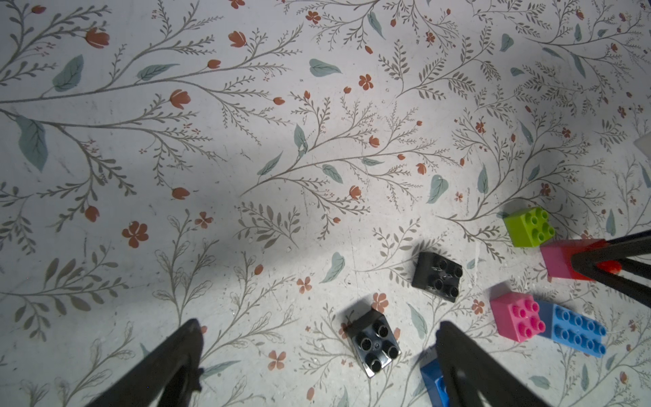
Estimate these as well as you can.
What is the current distance between the fingertips and the long blue brick at (573, 329) (cm)?
Answer:
28.2
how far left-right is the pink brick at (514, 307) relative to the hand
Give it in cm.
Answer:
right: 17.5
how far ahead along the gripper direction is the pink brick at (514, 307)
Give it in cm.
Answer:
8.5
